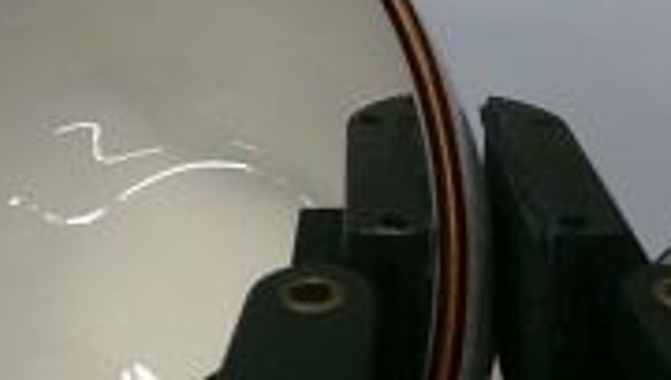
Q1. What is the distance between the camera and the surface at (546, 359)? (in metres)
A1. Approximately 0.074 m.

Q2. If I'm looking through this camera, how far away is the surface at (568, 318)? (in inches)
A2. Approximately 2.9 in.

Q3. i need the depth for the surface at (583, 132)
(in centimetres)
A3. Approximately 25.6 cm.

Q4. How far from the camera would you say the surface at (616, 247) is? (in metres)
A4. Approximately 0.072 m.

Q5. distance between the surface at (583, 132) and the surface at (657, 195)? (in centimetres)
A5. Approximately 3.2 cm.

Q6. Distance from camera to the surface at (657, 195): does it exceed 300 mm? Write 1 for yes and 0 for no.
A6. 0

